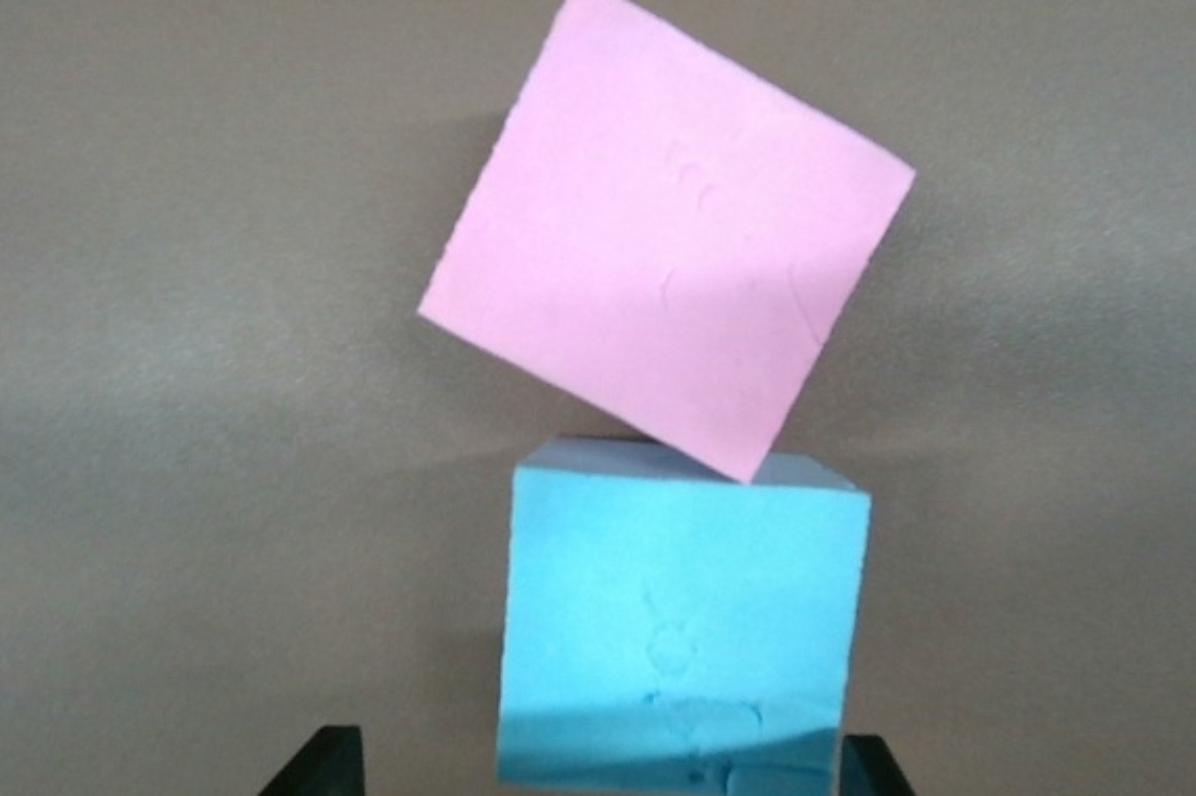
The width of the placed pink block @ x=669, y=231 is 6 centimetres.
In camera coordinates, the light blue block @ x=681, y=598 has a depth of 14 centimetres.
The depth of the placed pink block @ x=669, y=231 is 13 centimetres.
